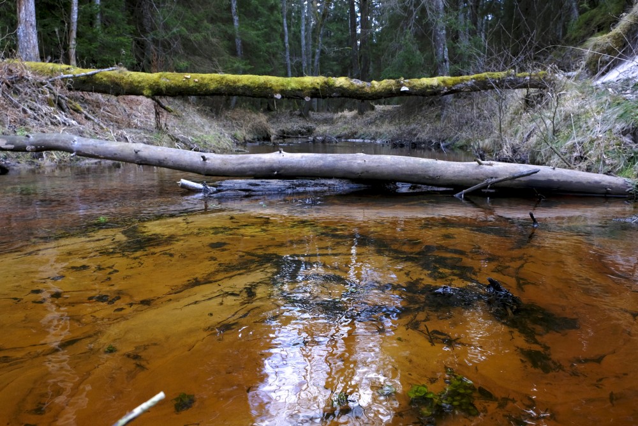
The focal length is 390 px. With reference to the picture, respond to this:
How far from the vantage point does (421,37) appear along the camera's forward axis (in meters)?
18.5

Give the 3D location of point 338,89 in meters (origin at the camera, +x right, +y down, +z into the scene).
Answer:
(0.46, -2.88, 9.03)

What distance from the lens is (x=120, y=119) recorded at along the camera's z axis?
1041cm

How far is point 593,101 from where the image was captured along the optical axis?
6.51m

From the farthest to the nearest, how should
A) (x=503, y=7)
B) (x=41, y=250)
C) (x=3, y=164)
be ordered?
(x=503, y=7)
(x=3, y=164)
(x=41, y=250)

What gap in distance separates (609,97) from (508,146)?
184 centimetres

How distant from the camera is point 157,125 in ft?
34.3

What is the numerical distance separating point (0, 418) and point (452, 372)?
1.63m

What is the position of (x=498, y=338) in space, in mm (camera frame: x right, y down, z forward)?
(835, 582, 1796)

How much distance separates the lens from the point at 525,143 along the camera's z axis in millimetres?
7621

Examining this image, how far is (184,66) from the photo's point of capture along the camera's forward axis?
14.2m

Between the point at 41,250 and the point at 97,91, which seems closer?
the point at 41,250

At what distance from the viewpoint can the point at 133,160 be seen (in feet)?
19.9

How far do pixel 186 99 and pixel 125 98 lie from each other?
5350 millimetres

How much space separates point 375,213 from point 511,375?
3.13 metres

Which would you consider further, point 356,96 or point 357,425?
point 356,96

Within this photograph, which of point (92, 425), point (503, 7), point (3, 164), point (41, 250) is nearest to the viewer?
point (92, 425)

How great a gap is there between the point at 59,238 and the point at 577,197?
633 centimetres

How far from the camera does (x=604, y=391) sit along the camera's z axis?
144 cm

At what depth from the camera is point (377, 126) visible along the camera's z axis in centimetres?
1936

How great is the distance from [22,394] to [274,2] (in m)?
27.7

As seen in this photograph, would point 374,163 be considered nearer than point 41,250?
No

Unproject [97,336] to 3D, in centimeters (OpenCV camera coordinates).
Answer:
(-103, 58, 180)
